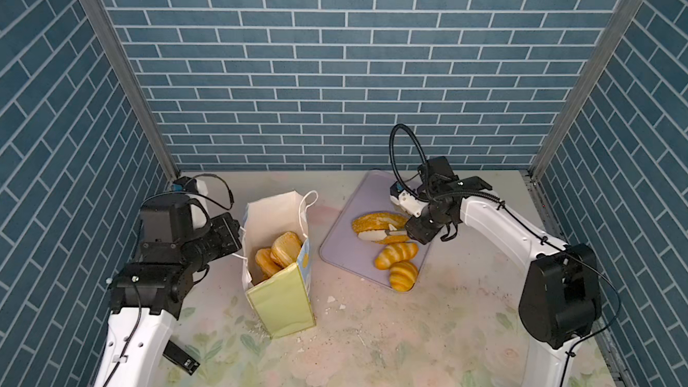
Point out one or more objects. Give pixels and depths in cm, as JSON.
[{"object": "triangular toast bread", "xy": [285, 251], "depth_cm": 82.3}, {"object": "striped croissant roll", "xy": [388, 255], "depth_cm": 100.3}, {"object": "paper bag with floral sides", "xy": [275, 239], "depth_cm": 85.0}, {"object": "twisted ring bread", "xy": [266, 265], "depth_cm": 83.4}, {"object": "striped round roll", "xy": [403, 274], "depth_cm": 95.1}]
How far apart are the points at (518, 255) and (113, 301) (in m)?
0.556
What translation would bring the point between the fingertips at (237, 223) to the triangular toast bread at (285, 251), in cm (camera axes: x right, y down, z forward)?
8.0, 6.5, 8.4
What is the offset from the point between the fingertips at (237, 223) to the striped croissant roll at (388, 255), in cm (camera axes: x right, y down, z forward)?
32.7, 9.6, 26.3
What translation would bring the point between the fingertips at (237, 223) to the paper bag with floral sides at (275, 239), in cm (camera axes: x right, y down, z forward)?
5.6, 4.1, 11.0
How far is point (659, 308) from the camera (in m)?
0.795
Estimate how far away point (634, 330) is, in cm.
86.3
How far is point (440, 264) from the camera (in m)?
1.022
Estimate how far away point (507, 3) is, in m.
0.879
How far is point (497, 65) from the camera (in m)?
1.002
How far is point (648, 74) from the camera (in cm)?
82.9
